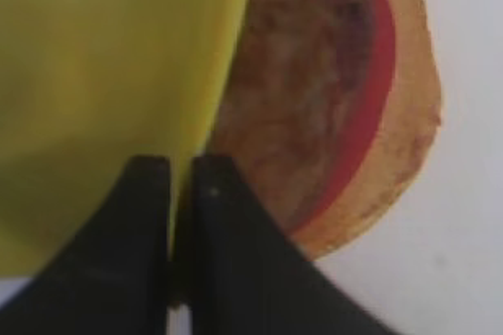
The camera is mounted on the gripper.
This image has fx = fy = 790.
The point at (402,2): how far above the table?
About 2.1cm.
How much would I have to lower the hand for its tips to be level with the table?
About 6.8cm.
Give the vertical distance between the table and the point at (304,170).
About 4.0cm.
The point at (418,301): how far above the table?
About 0.0cm.
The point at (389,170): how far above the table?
About 1.9cm.
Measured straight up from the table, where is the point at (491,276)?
About 0.0cm.
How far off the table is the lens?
About 19.0cm.
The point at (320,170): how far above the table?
About 4.0cm.
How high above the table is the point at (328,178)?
About 3.7cm.
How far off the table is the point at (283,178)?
About 4.0cm.
